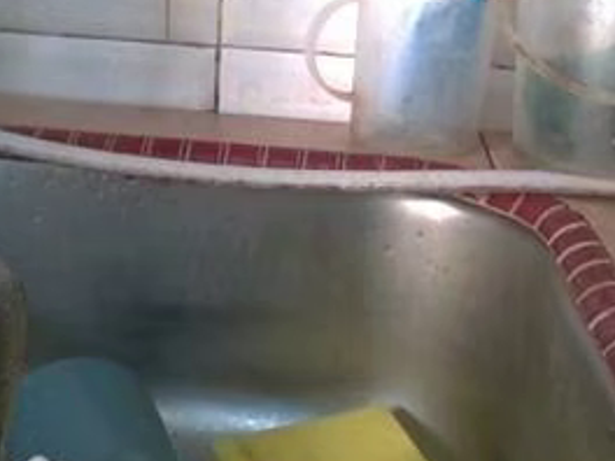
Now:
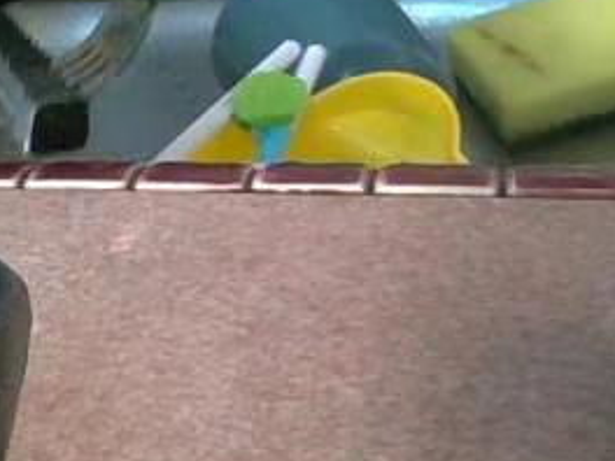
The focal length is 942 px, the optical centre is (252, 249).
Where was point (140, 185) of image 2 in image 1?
out of view
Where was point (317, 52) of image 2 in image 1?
out of view
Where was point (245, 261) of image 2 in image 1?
out of view
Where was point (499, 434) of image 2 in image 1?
out of view
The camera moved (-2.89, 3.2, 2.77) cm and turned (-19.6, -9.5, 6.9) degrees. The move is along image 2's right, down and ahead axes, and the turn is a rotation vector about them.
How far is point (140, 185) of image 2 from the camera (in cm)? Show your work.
In image 1: out of view, so can't triangulate
Depth ≈ 15.0 cm
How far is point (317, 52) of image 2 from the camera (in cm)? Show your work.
In image 1: out of view, so can't triangulate
Depth ≈ 32.5 cm
